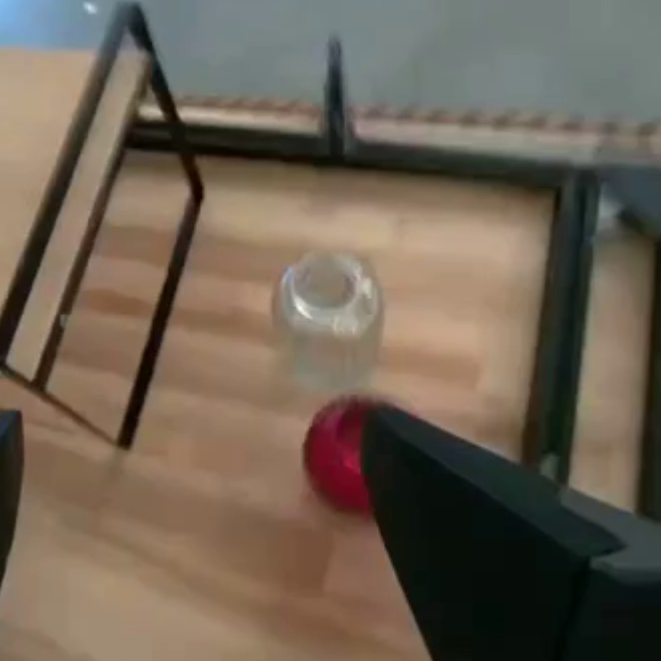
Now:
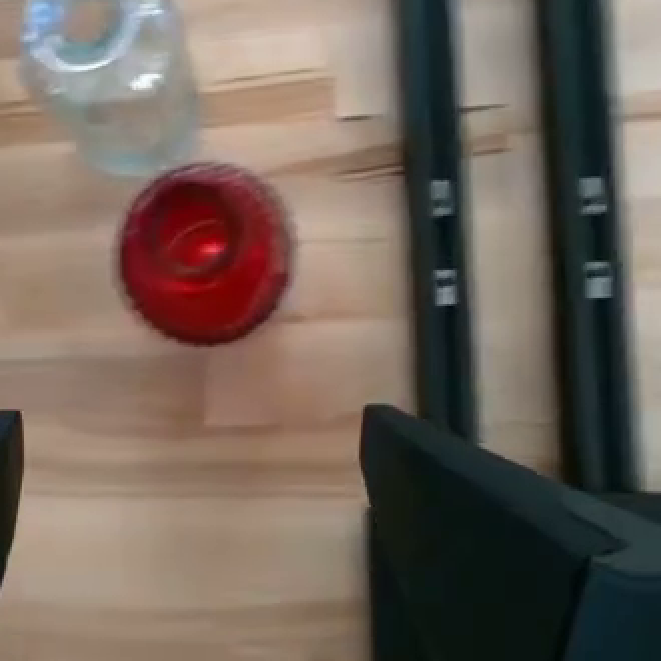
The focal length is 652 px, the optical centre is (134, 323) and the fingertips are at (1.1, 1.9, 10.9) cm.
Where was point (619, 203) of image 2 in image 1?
out of view
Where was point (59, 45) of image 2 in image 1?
[305, 293]
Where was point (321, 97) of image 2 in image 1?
[469, 374]
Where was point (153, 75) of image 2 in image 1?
[355, 327]
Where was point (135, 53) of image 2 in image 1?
[349, 311]
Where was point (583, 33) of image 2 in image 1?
out of view
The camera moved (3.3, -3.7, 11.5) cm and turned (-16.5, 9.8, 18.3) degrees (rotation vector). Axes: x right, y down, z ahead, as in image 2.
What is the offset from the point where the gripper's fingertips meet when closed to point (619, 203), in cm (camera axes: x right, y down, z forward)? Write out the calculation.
Match in image 1: out of view, so can't triangulate
Estimated depth ≈ 24.8 cm
Right of the camera ≈ 18.7 cm
Down from the camera ≈ -4.6 cm
From the fingertips = (right, down, depth) - fingertips = (18.7, -4.6, 24.8) - (1.1, 1.9, 10.9) = (17.6, -6.5, 13.9) cm
Between the fingers? no
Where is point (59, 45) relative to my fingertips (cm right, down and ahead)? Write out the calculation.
Match in image 1: (305, 293)
Lens distortion: small
With the camera's turn undone = (305, 293) rotated by (16.5, -9.8, -18.3) degrees = (149, 66)
Shift in x = 149 - 59 = 90 px
Pixels from centre = 149 - 134 = 15 px
Depth = (focal length * move right - pixels from centre * move ahead) / shift = (652 * 3.3 - 15 * 11.5) / 90 = (2151.6 - 172.5) / 90 = 1979.1 / 90 = 22.0 cm
Right of the camera = (x - centre x) * depth / focal length = (59 - 134) * 22.0 / 652 = -2.5 cm
Down from the camera = (y - centre y) * depth / focal length = (45 - 323) * 22.0 / 652 = -9.4 cm
From the fingertips = (right, down, depth) - fingertips = (-2.5, -9.4, 22.0) - (1.1, 1.9, 10.9) = (-3.6, -11.3, 11.1) cm
Between the fingers? no
